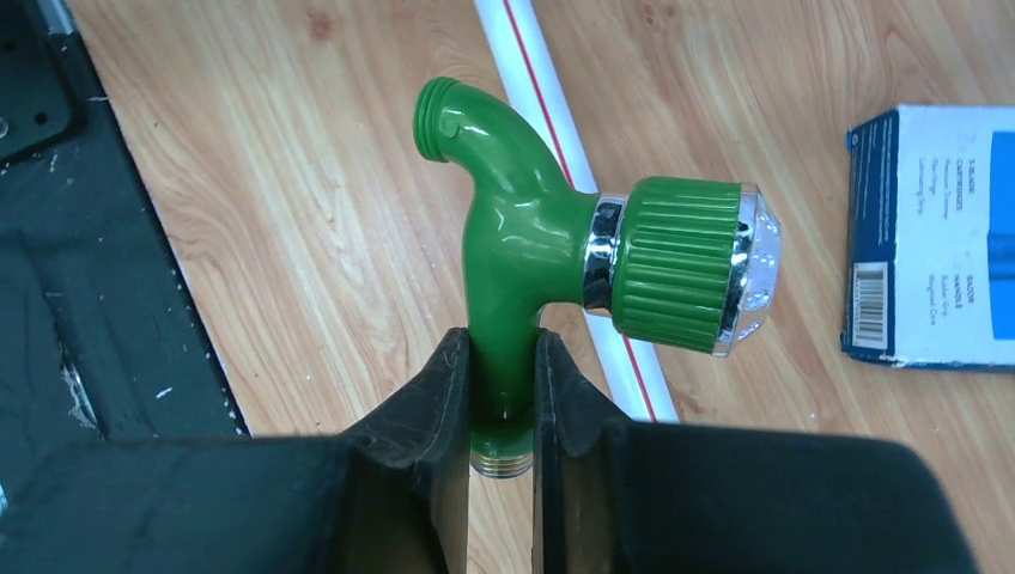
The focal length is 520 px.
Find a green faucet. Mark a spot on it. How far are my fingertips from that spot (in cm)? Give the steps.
Where the fingertips would meet: pixel (481, 346), depth: about 14.9 cm
Green faucet: pixel (643, 257), depth: about 10.3 cm
Ahead = object depth - fingertip depth = 10.3 - 14.9 = -4.6 cm
Right of the fingertips: about 3.4 cm
Down from the fingertips: about -2.3 cm
Total distance = sqrt(ahead^2 + right^2 + down^2) = sqrt((-4.6)^2 + 3.4^2 + (-2.3)^2) = 6.2 cm
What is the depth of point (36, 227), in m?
0.257
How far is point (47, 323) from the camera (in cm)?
25.4
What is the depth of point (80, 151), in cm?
25.9
